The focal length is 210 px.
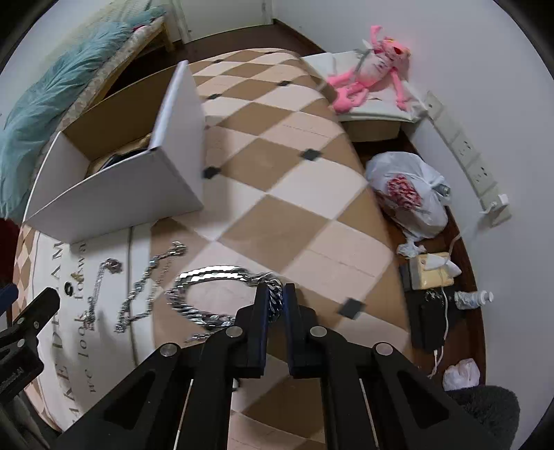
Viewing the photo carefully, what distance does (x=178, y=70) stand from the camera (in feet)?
0.383

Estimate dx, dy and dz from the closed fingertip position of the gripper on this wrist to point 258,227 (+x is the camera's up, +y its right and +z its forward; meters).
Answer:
(0.042, -0.013, 0.015)

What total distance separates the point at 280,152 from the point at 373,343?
6.20 inches

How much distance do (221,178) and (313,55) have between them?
841mm

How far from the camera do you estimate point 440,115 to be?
41.6 centimetres

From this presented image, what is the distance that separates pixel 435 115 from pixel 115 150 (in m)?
0.772

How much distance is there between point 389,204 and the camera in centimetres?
51.2

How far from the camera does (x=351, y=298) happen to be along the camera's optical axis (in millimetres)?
124

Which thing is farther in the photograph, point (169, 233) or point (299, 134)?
point (299, 134)

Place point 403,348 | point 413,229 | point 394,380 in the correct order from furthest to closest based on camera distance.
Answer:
point 413,229 → point 403,348 → point 394,380

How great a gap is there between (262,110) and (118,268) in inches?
7.74

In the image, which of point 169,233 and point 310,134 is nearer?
point 169,233

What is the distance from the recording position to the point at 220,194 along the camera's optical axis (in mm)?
155

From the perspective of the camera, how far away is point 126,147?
7.28 inches

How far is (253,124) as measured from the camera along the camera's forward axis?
180 millimetres

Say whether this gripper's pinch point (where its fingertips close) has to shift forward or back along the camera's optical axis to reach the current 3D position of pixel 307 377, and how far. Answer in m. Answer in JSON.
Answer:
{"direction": "back", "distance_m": 0.063}

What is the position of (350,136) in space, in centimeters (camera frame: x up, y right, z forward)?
(31.4, 23.9, 60.0)

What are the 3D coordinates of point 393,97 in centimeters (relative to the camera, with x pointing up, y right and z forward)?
(46.9, 40.0, 52.9)

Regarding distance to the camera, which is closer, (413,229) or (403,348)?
(403,348)

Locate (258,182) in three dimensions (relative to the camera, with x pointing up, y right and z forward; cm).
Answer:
(4.0, -1.3, 15.6)

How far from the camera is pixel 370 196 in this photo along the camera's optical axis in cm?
14.8

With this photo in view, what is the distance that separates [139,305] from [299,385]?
12.6cm

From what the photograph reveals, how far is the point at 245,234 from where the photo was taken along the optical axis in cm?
14.3

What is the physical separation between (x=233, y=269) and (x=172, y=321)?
57mm

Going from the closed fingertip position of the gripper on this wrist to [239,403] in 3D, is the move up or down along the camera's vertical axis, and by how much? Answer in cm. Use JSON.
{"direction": "down", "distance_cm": 7.1}

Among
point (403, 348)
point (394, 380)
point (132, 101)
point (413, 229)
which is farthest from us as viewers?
point (413, 229)

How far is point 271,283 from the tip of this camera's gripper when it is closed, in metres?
0.008
